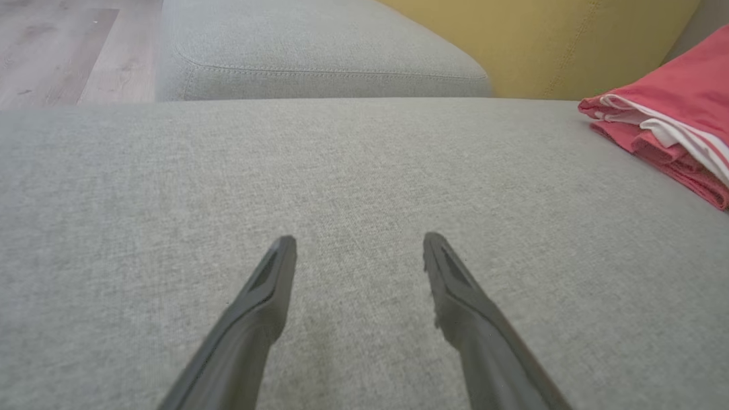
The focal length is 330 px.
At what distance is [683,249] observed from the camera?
0.597ft

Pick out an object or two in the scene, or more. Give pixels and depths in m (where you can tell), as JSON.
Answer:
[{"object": "garment", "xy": [714, 87]}, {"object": "yellow cushion", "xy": [533, 20], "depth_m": 0.591}]

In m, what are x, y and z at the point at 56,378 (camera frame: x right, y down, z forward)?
(-0.083, 0.047, 0.081)

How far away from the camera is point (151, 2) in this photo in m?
1.91

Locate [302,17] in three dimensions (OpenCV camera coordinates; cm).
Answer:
(-10.2, -31.2, 54.6)

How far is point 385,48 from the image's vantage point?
0.54 metres

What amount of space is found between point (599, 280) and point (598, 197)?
0.274 feet

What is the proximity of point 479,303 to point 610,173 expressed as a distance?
0.773 ft

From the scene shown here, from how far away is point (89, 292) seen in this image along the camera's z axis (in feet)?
0.33

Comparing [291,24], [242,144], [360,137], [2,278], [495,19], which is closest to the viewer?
[2,278]

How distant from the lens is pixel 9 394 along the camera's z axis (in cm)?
7.6

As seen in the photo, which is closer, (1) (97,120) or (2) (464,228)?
(2) (464,228)

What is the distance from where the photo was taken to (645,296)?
0.15 meters

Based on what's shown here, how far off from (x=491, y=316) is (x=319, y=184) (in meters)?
0.11

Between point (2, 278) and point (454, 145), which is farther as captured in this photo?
point (454, 145)

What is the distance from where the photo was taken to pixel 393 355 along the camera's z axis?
0.10 m

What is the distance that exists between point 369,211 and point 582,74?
0.62 m

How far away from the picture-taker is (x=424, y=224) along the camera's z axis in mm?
156
